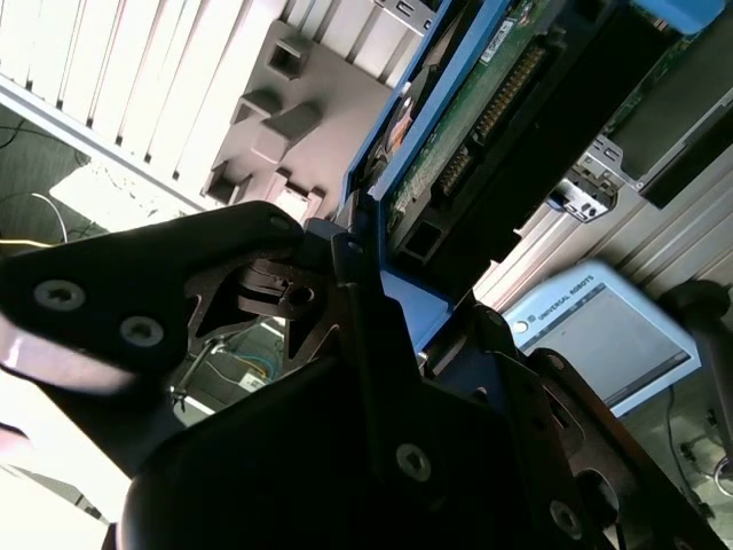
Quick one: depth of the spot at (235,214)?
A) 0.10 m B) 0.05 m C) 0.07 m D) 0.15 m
A
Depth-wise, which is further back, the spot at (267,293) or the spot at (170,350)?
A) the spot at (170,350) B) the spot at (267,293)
B
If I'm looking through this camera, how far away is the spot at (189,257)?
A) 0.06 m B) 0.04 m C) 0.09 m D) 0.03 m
C
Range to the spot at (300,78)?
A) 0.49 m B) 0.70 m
A
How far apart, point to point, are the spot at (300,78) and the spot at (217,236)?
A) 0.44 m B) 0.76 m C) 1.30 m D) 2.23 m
A
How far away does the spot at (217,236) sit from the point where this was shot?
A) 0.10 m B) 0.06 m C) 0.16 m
A
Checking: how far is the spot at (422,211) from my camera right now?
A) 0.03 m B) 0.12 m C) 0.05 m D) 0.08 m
B
